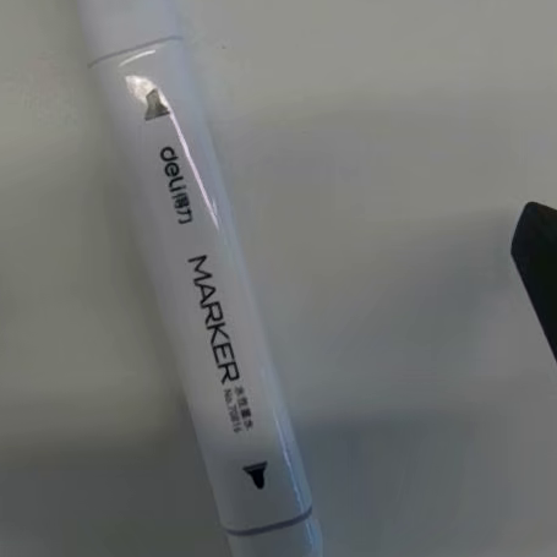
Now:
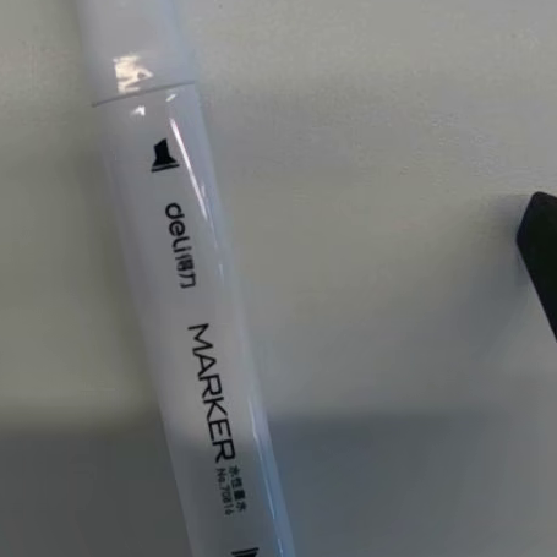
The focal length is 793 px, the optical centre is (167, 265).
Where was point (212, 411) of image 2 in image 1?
[215, 337]
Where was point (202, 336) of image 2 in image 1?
[201, 266]
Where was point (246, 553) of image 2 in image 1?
[256, 468]
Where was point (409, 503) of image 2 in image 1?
[411, 423]
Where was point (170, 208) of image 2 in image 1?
[165, 152]
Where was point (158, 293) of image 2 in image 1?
[158, 229]
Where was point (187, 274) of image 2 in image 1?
[184, 211]
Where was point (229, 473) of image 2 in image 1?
[235, 393]
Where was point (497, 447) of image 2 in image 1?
[490, 365]
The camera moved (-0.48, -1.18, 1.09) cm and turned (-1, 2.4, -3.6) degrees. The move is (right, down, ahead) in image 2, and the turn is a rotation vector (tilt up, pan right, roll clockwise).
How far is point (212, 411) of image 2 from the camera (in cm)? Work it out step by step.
Same point in image 1: (215, 337)
Lens distortion: small
Without the rotation = (215, 337) rotated by (1, -2.4, 3.6) degrees = (178, 325)
Disparity in y = 325 - 411 = -86 px
Pixels from centre = 325 - 265 = 60 px
Depth = (focal length · move down - pixels from centre · move ahead) / disparity = (793 · (-1.18) - 60 · 1.09) / (-86) = (-935.74 - 65.4) / (-86) = -1001.14 / (-86) = 11.6 cm
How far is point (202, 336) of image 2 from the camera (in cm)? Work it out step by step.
Same point in image 1: (201, 266)
Lens distortion: small
Without the rotation = (201, 266) rotated by (1, -2.4, 3.6) degrees = (168, 253)
Disparity in y = 253 - 336 = -83 px
Pixels from centre = 253 - 265 = -12 px
Depth = (focal length · move down - pixels from centre · move ahead) / disparity = (793 · (-1.18) - (-12) · 1.09) / (-83) = (-935.74 - (-13.08)) / (-83) = -922.66 / (-83) = 11.1 cm
